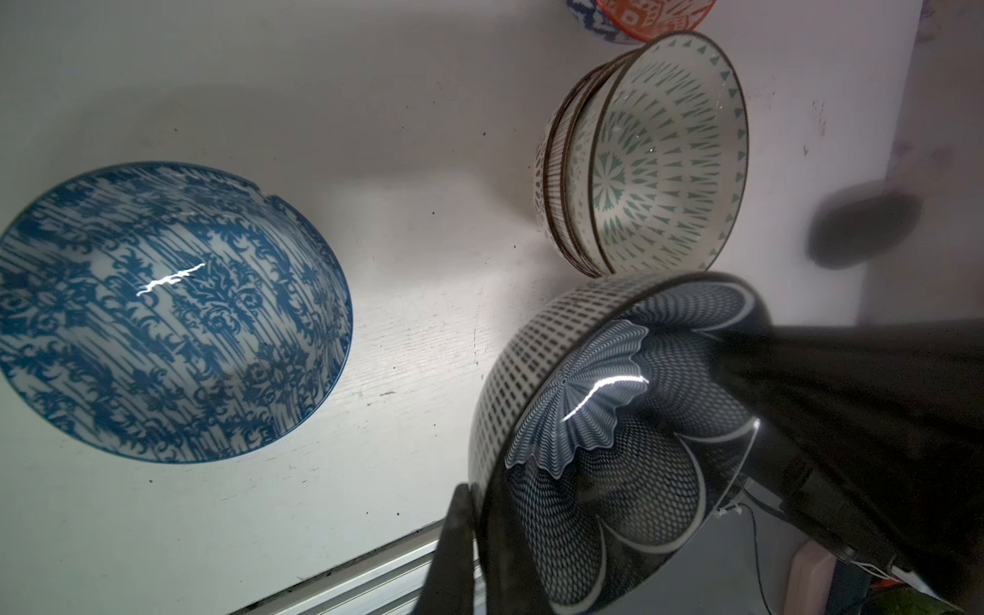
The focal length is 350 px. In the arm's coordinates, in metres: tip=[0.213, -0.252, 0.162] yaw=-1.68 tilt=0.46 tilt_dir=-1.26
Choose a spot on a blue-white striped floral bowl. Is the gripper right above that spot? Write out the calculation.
Blue-white striped floral bowl: pixel (170, 314)
Going straight down, the gripper lands at: (391, 323)
Gap right in the image ≈ -0.107 m
Gap up in the image ≈ 0.023 m
Image right, in the arm's axes = (cos(yaw), sin(yaw)) = (cos(-1.68), sin(-1.68)) = (-0.109, -0.994)
Image up, in the arm's axes = (-sin(yaw), cos(yaw)) = (0.994, -0.109)
Move = gap right × image right + gap up × image up = -0.107 × (-0.109, -0.994) + 0.023 × (0.994, -0.109) = (0.035, 0.104) m
Goal = tip + move = (0.213, -0.252) + (0.035, 0.104) = (0.248, -0.148) m
Distance to move = √(0.035² + 0.104²) = 0.110 m
Lined up (within 0.02 m)? 0.110 ≥ 0.02, so no
